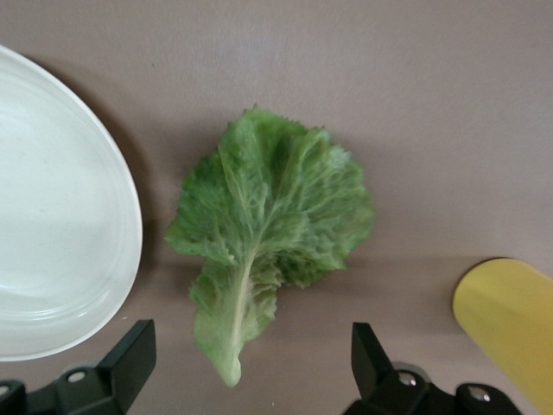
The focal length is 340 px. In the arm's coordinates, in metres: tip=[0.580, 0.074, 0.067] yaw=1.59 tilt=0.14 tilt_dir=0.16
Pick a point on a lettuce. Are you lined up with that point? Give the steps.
Lettuce: at (275, 207)
Going straight down, the gripper lands at: (259, 279)
Error right in the picture ≈ 0.011 m
Error up in the picture ≈ 0.048 m
Picture right, in the arm's axes = (cos(yaw), sin(yaw)) = (cos(1.59), sin(1.59)) = (-0.019, 1.000)
Picture up, in the arm's axes = (-sin(yaw), cos(yaw)) = (-1.000, -0.019)
Move = error right × picture right + error up × picture up = 0.011 × (-0.019, 1.000) + 0.048 × (-1.000, -0.019) = (-0.048, 0.010) m
Target = tip + move = (0.580, 0.074) + (-0.048, 0.010) = (0.532, 0.084) m
Distance to move = √((-0.048)² + 0.010²) = 0.049 m
Lined up (within 0.02 m)? 0.049 ≥ 0.02, so no
